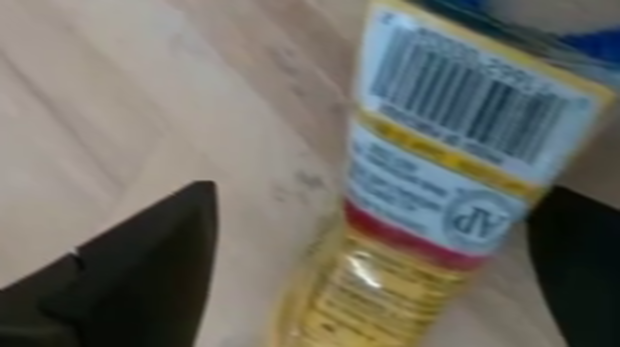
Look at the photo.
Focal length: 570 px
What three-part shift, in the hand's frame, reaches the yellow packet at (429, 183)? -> Right 0.006 meters / up 0.016 meters / back 0.023 meters.
